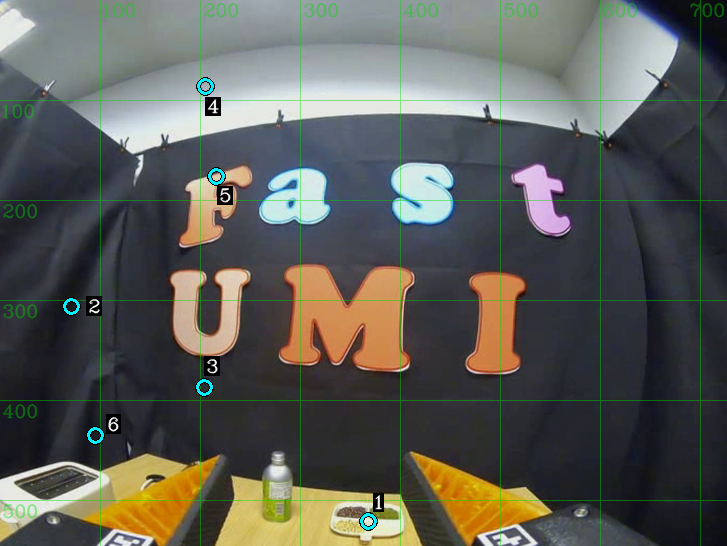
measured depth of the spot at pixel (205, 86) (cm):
160.7
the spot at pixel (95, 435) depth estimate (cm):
81.8
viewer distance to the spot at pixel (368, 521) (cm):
55.1
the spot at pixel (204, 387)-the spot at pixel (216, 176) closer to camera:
spot at pixel (204, 387)
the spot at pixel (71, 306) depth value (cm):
89.7
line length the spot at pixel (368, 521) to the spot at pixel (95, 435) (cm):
102.0
